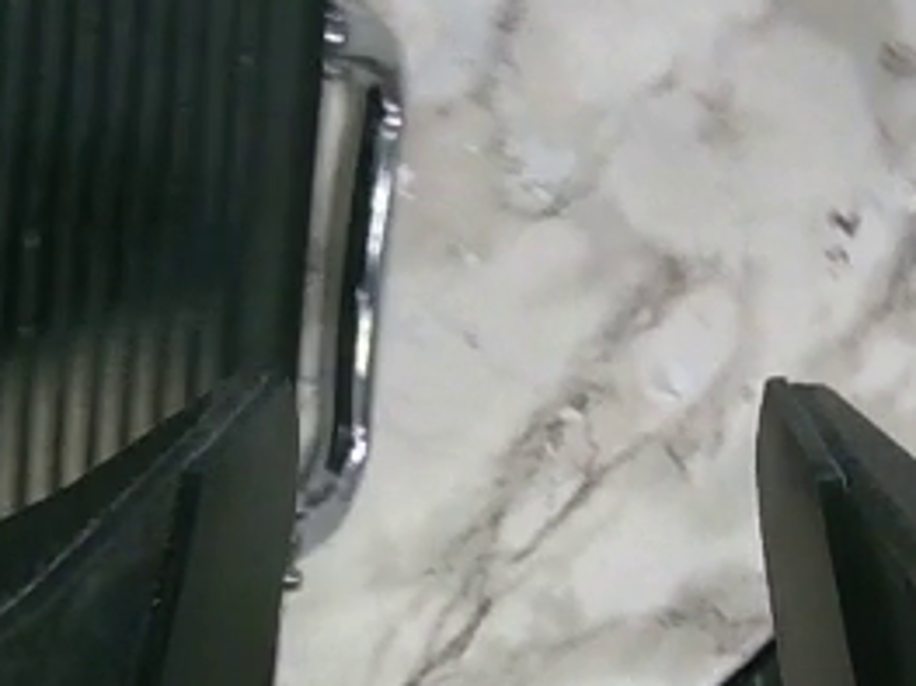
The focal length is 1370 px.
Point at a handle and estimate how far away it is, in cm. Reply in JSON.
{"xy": [360, 47], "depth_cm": 29.6}
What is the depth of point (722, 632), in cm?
37.9
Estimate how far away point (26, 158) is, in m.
0.207
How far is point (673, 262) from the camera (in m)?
0.348
